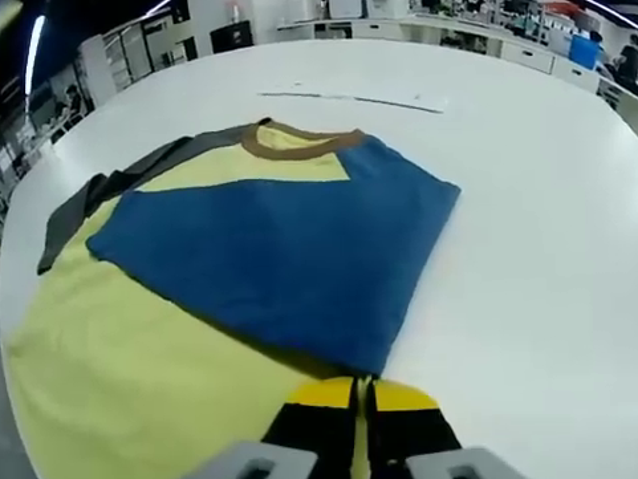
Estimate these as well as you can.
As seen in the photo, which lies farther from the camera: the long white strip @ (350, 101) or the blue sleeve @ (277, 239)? long white strip
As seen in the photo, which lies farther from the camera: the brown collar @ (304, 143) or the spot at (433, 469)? brown collar @ (304, 143)
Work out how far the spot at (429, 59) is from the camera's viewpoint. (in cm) 49.3
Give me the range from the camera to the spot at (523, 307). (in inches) 4.9
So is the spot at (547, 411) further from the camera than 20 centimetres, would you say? No
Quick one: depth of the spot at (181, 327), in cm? 14.2
